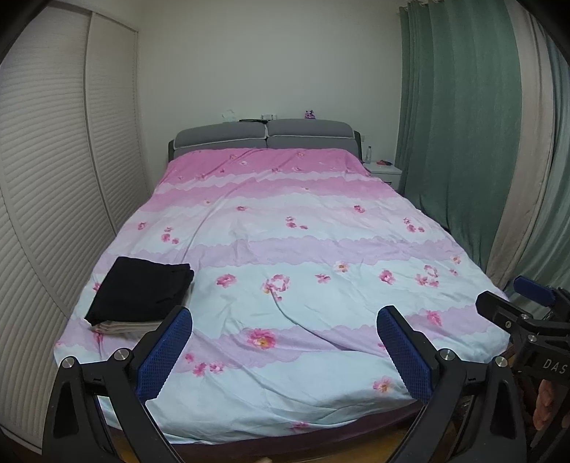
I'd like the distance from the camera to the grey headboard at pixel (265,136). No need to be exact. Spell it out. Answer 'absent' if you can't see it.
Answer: one hundred ninety-five centimetres
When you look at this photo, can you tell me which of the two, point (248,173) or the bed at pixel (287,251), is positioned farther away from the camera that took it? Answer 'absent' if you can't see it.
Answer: point (248,173)
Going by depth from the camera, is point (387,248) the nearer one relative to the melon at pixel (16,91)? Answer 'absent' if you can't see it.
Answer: absent
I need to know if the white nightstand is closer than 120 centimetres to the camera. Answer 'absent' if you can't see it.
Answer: no
